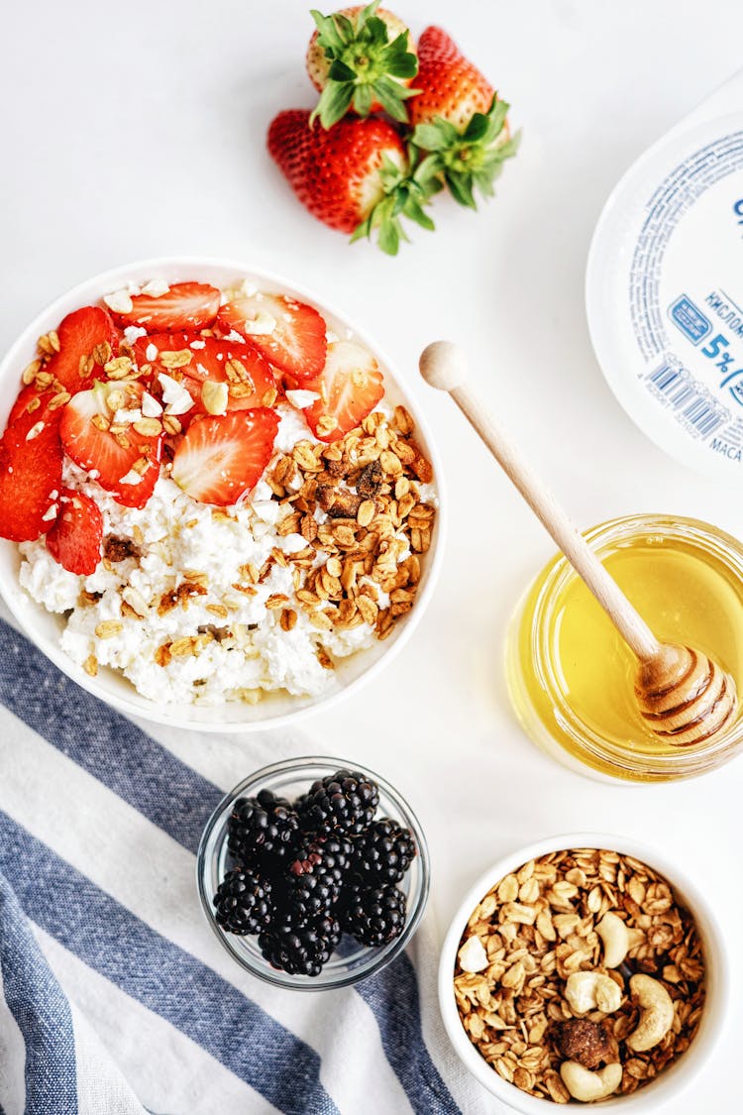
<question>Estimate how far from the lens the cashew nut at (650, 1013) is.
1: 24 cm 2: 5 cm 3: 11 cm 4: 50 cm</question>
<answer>4</answer>
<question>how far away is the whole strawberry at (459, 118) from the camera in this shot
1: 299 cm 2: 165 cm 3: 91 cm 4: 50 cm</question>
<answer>4</answer>
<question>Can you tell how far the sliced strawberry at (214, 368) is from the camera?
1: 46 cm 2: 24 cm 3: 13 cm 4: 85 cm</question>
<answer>1</answer>
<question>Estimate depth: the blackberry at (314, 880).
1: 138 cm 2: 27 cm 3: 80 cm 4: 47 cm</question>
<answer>4</answer>
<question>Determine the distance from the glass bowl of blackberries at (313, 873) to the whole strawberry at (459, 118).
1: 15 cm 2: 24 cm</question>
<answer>2</answer>
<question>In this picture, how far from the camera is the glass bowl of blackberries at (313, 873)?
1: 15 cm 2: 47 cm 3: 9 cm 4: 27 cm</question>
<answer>2</answer>
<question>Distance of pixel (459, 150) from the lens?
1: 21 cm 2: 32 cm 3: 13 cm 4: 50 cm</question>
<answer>4</answer>
